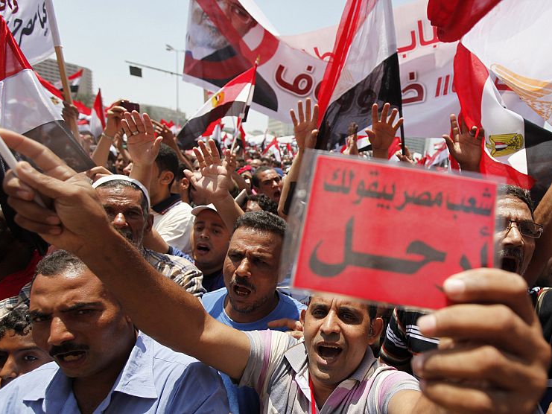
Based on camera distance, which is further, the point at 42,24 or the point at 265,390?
the point at 42,24

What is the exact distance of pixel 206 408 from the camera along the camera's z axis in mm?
1465

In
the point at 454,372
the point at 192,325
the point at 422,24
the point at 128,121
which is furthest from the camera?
the point at 422,24

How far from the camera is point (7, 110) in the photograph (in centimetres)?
263

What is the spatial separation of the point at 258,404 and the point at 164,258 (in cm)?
133

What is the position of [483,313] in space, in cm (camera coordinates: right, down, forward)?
(34, 18, 72)

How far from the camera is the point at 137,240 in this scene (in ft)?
8.93

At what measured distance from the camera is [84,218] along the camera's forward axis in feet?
3.49

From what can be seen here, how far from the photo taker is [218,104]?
4968 mm

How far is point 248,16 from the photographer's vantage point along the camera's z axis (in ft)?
17.5

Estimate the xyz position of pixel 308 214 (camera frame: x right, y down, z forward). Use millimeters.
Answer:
(59, 13, 804)

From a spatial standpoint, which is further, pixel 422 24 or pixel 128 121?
pixel 422 24

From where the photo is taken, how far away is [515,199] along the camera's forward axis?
2.09 meters

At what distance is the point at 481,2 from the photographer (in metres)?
2.63

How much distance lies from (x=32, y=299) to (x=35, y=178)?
3.03ft

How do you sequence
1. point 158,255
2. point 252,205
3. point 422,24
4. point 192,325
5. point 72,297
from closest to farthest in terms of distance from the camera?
point 192,325 < point 72,297 < point 158,255 < point 252,205 < point 422,24

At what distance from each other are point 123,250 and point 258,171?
5.03 meters

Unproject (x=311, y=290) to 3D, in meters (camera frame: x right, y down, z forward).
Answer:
(0.06, 0.15, 0.79)

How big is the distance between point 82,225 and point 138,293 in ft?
0.86

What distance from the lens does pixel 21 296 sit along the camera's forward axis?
2.45 m

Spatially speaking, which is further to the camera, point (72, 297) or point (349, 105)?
point (349, 105)

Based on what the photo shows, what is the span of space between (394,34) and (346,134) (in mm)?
855

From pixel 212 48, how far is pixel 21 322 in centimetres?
437
